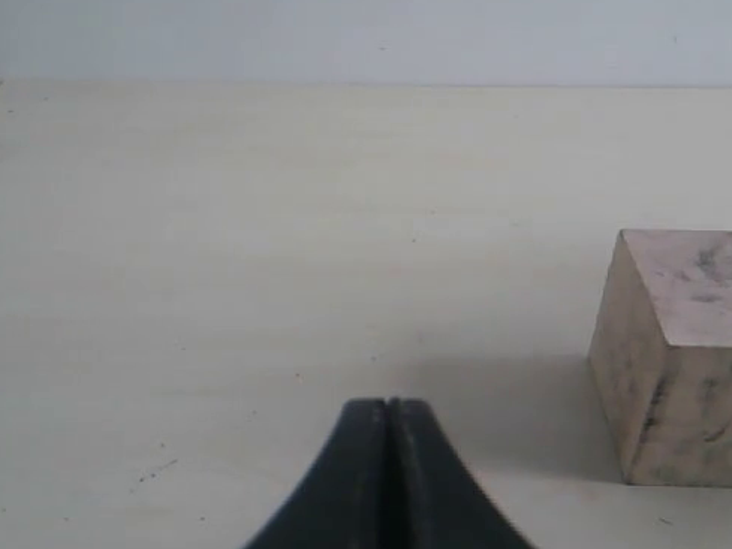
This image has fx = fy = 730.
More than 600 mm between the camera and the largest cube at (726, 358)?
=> no
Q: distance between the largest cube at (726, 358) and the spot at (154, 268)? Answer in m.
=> A straight line from the largest cube at (726, 358) to the spot at (154, 268) would be 0.317 m long.
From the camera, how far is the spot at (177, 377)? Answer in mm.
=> Seen from the camera, the spot at (177, 377) lies at a depth of 374 mm.
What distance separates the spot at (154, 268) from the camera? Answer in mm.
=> The spot at (154, 268) lies at roughly 447 mm from the camera.
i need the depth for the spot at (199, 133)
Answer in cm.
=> The camera sees the spot at (199, 133) at a depth of 59.1 cm.
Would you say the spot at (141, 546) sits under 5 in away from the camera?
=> no
